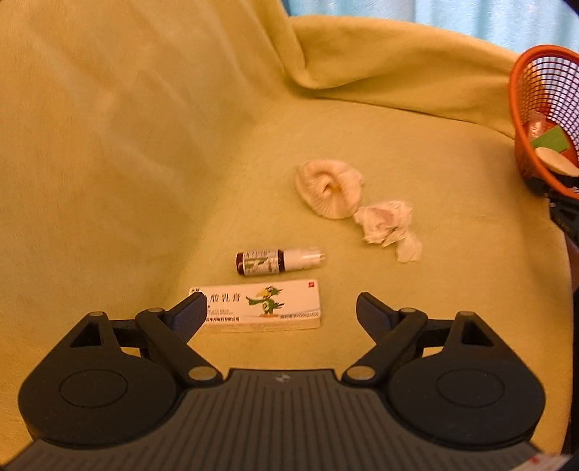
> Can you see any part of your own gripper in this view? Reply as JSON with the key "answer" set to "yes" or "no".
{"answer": "yes"}
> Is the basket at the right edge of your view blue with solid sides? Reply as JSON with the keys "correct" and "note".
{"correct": false, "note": "The basket is orange-red and its sides have holes in them."}
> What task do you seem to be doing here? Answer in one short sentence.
I seem to be tidying up small items scattered on a yellowish cloth, perhaps by putting them in the basket.
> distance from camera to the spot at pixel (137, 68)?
17.9 cm
